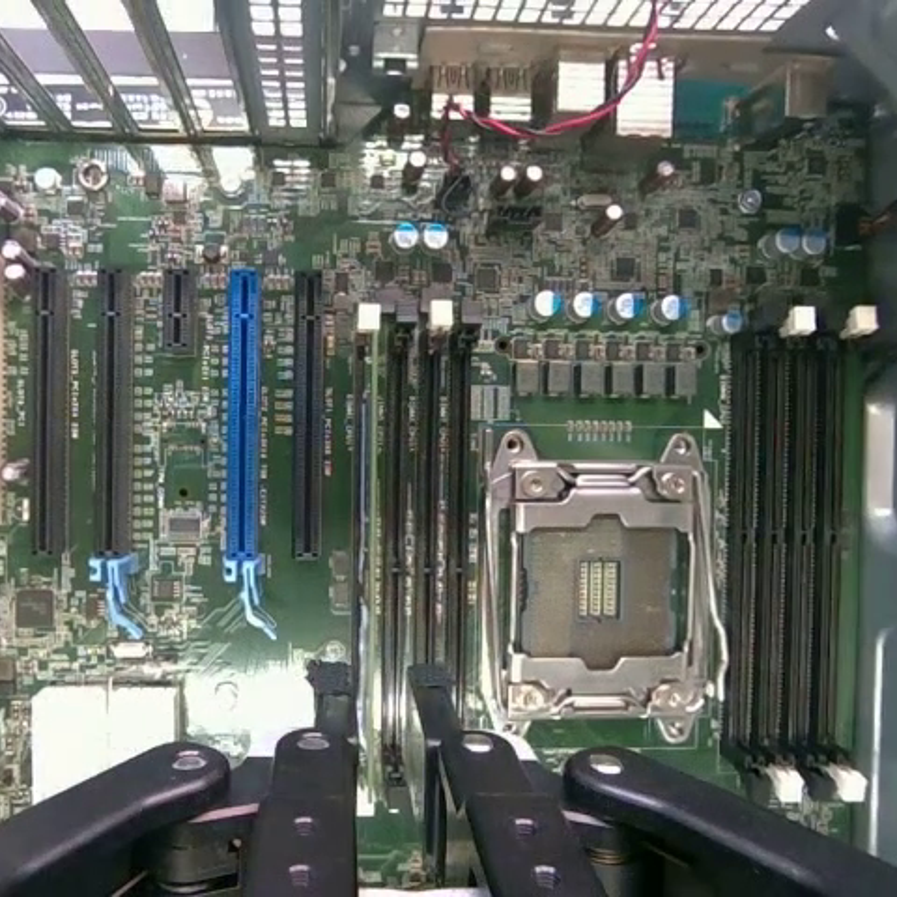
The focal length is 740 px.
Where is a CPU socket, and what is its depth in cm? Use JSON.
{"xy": [602, 625], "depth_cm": 24.1}
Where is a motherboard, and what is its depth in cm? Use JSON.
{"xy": [370, 410], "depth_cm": 23.9}
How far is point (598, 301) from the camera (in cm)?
24.2
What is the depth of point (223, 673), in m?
0.239
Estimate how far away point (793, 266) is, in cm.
24.6
